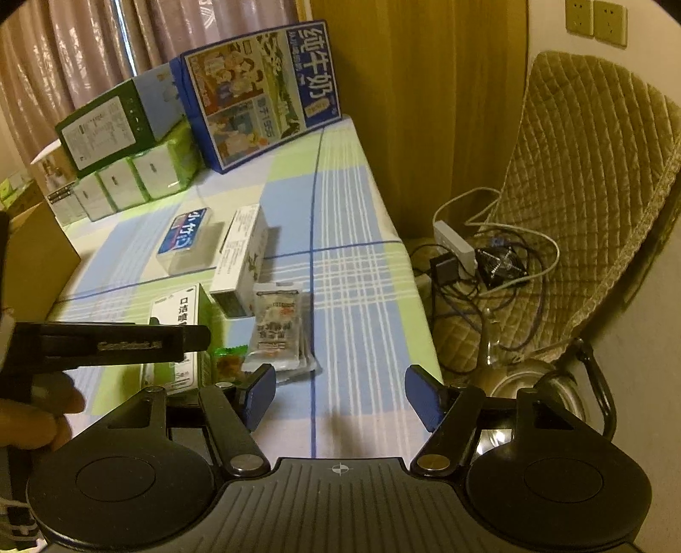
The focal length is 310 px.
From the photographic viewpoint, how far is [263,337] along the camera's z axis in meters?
0.236

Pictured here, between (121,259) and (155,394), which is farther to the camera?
(121,259)

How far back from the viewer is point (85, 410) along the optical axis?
22.7 cm

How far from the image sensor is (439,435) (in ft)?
0.220

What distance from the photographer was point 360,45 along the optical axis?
51.4 centimetres

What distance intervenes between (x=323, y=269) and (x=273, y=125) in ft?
1.170

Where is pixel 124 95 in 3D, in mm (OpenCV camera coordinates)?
(-338, -314, 340)

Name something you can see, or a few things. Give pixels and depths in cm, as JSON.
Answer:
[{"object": "green box", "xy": [115, 128], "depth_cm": 37.8}, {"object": "quilted chair", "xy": [588, 192], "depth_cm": 42.3}, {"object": "big blue milk carton", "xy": [260, 89], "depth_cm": 45.0}]

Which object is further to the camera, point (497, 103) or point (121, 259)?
point (497, 103)

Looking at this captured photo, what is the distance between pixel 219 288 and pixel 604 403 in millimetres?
464

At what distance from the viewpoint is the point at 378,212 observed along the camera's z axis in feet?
1.175

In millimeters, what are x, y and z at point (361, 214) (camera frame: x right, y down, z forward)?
(26, -93, 361)

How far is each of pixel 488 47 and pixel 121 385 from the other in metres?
0.902

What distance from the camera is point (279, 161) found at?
492 millimetres

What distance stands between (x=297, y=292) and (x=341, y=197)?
0.178m

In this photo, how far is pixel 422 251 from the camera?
78.6 cm

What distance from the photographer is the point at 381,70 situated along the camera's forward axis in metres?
0.558

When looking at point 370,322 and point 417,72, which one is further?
point 417,72
